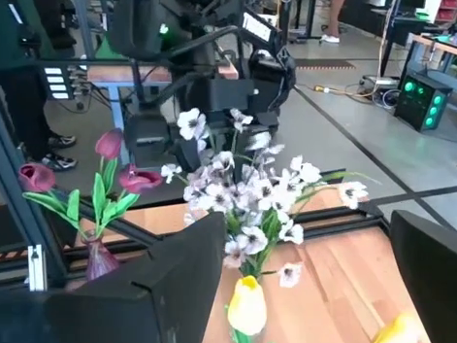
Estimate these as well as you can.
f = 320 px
Q1. If a vertical line swept across the image from right to left, which would it hit last: the yellow tulip @ (247,316) or the dark red tulip @ (36,175)?
(1) the yellow tulip
(2) the dark red tulip
A1. 2

Q2. If the image were rotated 90 degrees counterclockwise, would the yellow tulip @ (247,316) be below or above the dark red tulip @ (36,175)?
(1) below
(2) above
A2. 2

